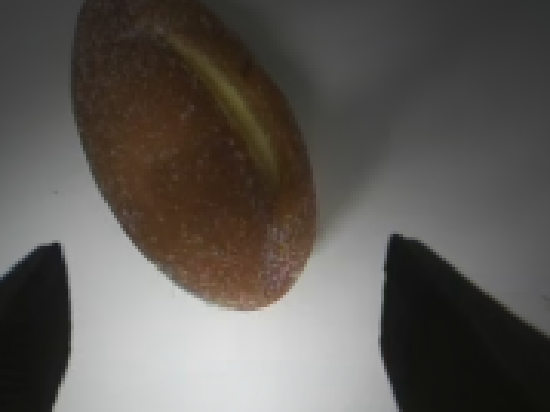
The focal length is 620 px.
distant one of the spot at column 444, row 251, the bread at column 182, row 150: The spot at column 444, row 251.
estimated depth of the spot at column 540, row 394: 7.5 centimeters.
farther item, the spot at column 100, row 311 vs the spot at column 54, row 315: The spot at column 100, row 311.
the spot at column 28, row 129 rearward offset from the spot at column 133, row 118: 5.7 centimeters.
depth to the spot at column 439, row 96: 23.7 centimeters.
